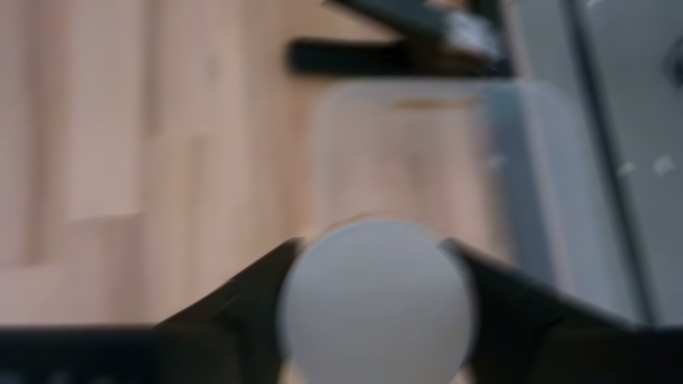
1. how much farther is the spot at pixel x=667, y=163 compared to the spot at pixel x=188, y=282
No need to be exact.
The spot at pixel x=667, y=163 sits 39 inches further back.
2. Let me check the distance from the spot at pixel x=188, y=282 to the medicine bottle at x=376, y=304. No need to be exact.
Estimated: 7 inches.
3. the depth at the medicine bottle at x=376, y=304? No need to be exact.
Maybe 3 inches.
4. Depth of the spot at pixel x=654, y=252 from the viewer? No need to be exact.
Close to 44 inches.
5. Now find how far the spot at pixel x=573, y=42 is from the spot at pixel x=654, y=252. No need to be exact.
They're about 31 inches apart.
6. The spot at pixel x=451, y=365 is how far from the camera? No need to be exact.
That's 3 inches.
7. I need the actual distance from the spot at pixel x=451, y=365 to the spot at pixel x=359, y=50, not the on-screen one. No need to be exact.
Just about 9 inches.
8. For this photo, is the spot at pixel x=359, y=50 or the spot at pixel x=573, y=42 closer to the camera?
The nearer one is the spot at pixel x=359, y=50.
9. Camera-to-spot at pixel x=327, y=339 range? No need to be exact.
Around 3 inches.
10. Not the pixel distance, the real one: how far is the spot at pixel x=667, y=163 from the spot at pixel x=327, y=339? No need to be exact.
My estimate is 63 inches.
